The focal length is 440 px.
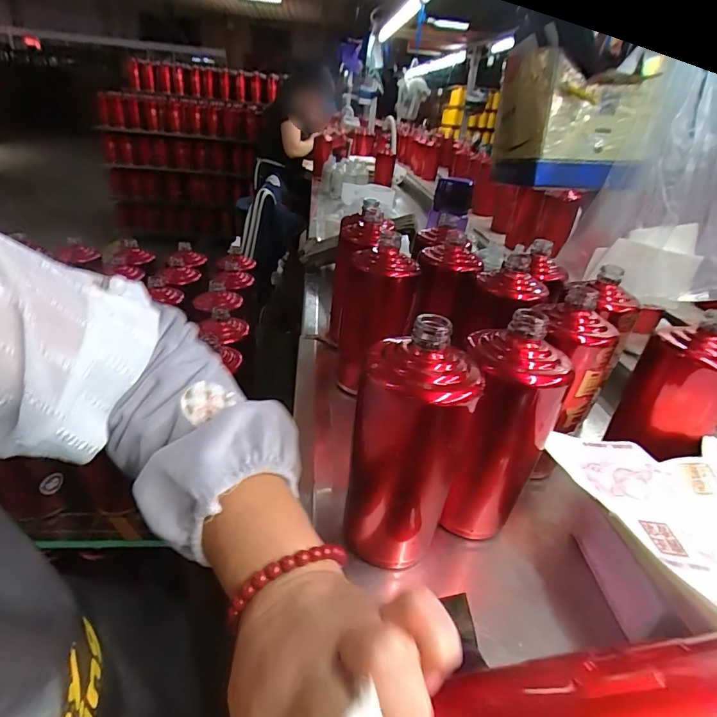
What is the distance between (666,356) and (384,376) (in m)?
0.29

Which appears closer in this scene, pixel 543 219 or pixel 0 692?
pixel 0 692

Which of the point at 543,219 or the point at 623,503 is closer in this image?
the point at 623,503

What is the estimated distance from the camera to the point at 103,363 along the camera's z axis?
0.852 ft

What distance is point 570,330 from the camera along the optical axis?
1.326 ft

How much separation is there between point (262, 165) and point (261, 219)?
4.646ft

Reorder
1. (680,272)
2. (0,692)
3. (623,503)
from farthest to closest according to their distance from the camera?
(680,272) > (623,503) > (0,692)

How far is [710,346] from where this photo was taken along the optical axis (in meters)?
0.40

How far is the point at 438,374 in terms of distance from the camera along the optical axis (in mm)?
281

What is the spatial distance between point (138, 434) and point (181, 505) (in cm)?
5.8

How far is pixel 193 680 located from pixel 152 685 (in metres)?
0.03

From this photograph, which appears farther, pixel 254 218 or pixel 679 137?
pixel 254 218

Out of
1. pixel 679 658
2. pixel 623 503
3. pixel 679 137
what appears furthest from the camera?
pixel 679 137

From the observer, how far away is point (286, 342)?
1.41 metres

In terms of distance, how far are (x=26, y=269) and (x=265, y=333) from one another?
1.16 meters

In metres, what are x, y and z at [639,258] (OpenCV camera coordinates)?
(0.355, -0.127, 0.560)

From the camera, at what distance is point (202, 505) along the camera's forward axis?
23.4 cm

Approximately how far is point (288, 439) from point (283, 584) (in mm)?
97

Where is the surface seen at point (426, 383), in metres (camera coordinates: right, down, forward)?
(0.042, 0.016, 0.278)

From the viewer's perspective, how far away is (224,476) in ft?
0.80

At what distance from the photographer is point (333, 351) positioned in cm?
66.1

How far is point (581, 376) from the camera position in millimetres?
402

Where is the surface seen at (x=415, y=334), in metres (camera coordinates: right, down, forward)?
(0.038, -0.016, 0.294)
